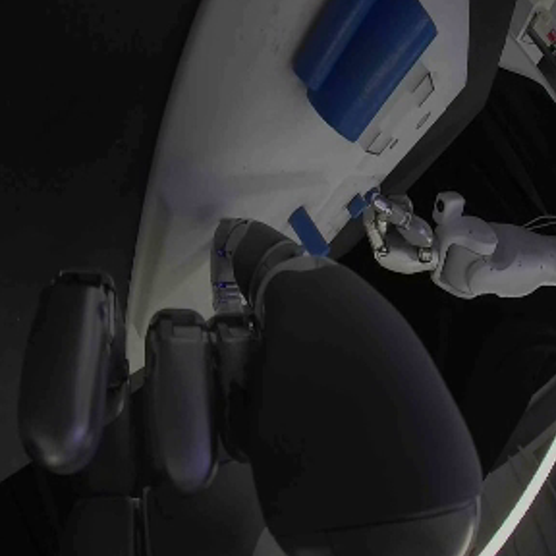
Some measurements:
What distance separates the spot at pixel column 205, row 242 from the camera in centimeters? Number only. 14.4
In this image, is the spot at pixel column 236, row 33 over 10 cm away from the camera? no
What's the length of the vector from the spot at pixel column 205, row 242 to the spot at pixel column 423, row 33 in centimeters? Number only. 13.4
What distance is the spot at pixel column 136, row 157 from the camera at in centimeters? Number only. 9.1
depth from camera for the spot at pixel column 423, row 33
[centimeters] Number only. 7.8
